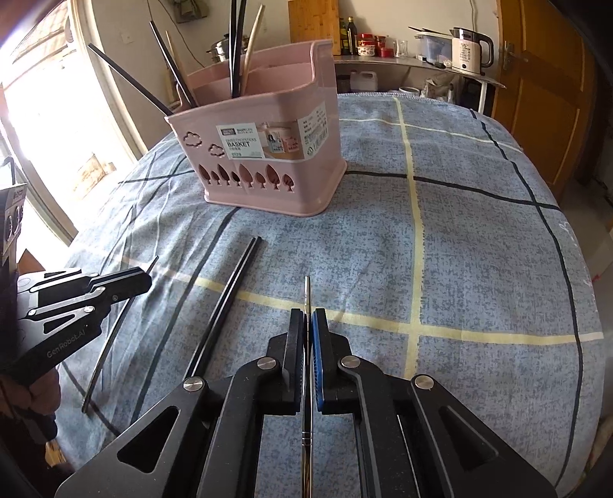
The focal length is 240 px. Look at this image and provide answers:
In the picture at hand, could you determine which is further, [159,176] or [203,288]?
[159,176]

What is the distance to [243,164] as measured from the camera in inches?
7.28

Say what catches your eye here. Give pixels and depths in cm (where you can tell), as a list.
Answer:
- pink basket (267, 153): 16.5 cm
- kettle (469, 49)
- wooden door (544, 95)

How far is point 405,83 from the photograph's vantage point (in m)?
1.06

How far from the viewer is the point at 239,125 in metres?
0.15

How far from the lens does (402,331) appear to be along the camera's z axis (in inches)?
5.08

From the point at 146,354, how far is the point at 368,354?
6.45 inches

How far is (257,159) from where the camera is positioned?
175 mm

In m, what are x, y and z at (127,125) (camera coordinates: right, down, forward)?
(-1.017, -0.754, 0.897)

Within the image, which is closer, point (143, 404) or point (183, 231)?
point (143, 404)

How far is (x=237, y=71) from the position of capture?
146mm

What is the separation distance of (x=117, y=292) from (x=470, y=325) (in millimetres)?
245

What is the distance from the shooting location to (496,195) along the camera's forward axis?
18.0 centimetres

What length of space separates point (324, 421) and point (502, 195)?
0.858 feet

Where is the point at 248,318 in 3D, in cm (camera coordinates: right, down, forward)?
(-3.8, 4.1, 15.3)

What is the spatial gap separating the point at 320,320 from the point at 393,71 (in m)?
1.55

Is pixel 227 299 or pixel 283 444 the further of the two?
pixel 227 299

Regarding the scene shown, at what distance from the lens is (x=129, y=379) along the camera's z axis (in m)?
0.13
